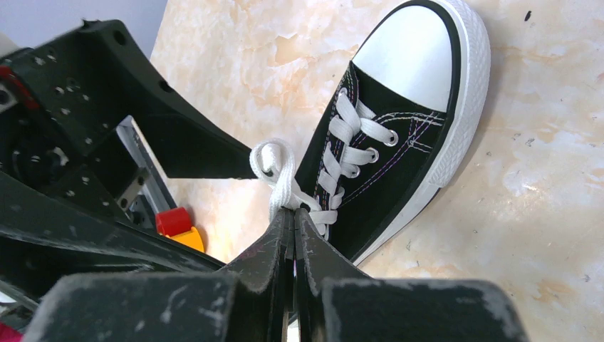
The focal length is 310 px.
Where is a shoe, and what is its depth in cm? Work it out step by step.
Pixel: (391, 142)
Endpoints: (340, 82), (445, 186)
Span in pixels = sqrt((445 - 340)**2 + (186 - 82)**2) = 148 px
Actual span ~ 8.7 cm
Depth = focal length * actual span / span in pixels = 310 * 8.7 / 148 = 18.2 cm
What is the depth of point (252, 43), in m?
0.325
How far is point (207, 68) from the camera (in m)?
0.384
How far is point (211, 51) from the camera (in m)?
0.382
